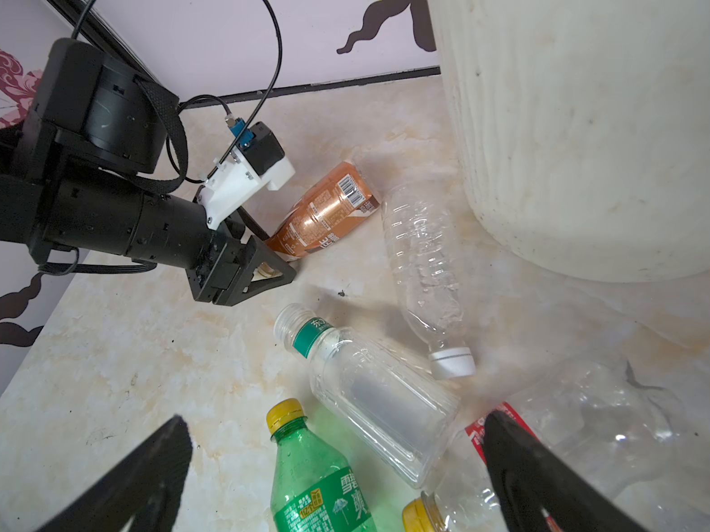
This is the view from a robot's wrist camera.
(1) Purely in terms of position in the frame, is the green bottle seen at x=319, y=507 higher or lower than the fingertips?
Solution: Lower
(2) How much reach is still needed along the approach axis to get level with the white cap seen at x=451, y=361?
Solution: 102 millimetres
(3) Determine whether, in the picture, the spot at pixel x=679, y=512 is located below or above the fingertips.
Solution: Below
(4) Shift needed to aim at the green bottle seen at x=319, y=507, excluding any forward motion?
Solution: Left 9 millimetres and down 132 millimetres
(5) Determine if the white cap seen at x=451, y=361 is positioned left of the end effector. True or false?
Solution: False
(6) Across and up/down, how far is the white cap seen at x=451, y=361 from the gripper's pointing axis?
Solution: Right 87 millimetres and down 75 millimetres
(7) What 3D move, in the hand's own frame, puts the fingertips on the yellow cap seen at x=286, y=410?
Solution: Left 37 millimetres, down 126 millimetres and forward 105 millimetres
